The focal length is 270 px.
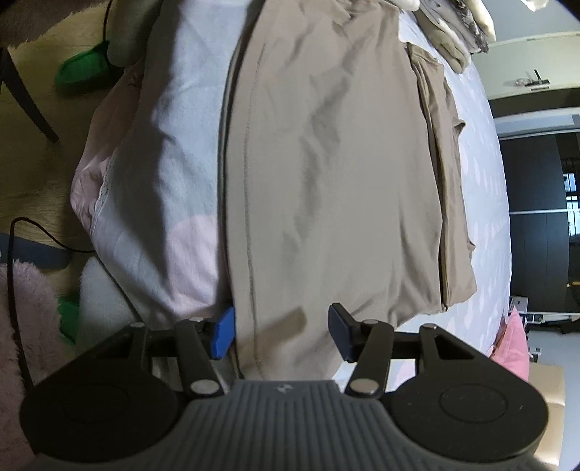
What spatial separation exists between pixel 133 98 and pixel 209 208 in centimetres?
20.8

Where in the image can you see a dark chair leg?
[28,105]

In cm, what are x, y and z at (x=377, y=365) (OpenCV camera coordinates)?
(2.6, 3.3, 6.6)

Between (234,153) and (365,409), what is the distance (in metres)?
0.145

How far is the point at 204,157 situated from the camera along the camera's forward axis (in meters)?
0.147

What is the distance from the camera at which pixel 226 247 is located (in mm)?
152

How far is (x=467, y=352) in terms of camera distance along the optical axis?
0.065 m

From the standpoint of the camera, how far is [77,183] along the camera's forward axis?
25.4 centimetres

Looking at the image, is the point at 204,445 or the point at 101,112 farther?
the point at 101,112

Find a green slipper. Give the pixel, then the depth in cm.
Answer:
(83, 69), 38.7 cm

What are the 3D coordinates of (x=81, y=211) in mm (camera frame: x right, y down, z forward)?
(-245, -41, 261)

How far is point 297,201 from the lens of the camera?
0.589ft

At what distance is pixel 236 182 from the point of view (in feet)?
0.505

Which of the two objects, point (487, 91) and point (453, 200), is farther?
point (487, 91)

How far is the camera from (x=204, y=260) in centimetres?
14.7

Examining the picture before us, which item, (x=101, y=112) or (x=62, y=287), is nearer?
(x=101, y=112)

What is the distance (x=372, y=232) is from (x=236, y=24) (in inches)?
8.01

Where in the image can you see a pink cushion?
(514,347)

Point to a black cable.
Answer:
(11, 267)

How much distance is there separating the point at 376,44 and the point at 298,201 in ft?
0.692

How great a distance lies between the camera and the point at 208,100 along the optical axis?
0.478 feet
